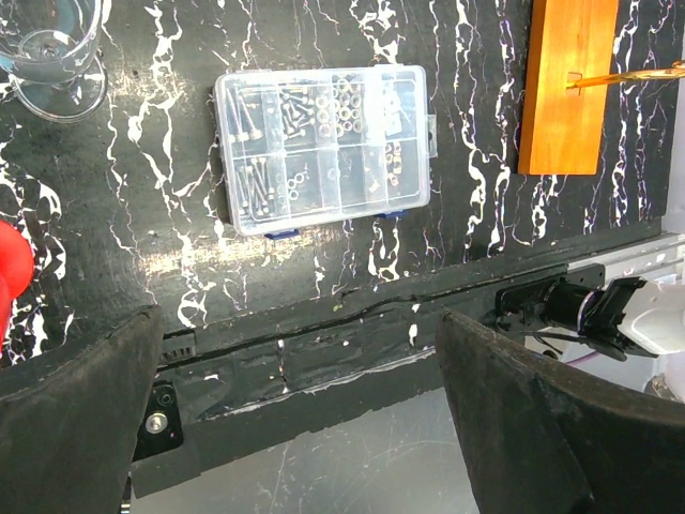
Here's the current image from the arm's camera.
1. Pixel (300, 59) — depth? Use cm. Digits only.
43.1
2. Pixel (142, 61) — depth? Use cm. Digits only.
36.7
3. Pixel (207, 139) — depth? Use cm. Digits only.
40.4
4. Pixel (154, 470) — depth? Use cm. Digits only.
43.5
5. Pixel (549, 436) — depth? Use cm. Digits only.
8.4
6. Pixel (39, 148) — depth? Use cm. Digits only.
34.3
